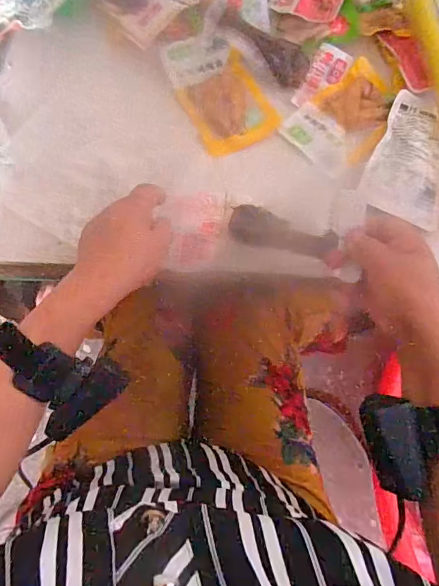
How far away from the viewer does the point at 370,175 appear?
0.43 meters

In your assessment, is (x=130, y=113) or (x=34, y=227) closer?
(x=34, y=227)

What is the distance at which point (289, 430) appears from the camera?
0.45 m

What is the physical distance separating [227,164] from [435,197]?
0.681ft

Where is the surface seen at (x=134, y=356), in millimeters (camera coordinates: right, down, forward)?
(-92, 68, 464)

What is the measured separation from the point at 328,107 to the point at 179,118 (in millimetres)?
158

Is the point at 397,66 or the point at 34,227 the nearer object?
the point at 34,227

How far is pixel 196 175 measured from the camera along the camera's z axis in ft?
1.37

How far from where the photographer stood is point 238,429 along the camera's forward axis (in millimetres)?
455

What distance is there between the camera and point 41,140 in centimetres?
41.7

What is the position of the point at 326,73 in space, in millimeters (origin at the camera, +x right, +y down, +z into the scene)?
(114, -237, 461)

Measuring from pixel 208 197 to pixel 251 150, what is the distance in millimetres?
73

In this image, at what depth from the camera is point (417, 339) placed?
33.5 cm

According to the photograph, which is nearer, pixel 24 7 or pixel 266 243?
pixel 266 243

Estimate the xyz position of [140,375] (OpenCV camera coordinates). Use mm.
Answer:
(-84, 88, 462)

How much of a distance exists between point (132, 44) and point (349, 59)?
233 mm

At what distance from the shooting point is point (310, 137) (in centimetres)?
44.6

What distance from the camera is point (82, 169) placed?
1.368 feet

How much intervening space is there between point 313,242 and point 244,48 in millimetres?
233

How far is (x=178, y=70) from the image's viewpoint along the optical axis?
17.61 inches

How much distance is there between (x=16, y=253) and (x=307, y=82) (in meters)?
0.35
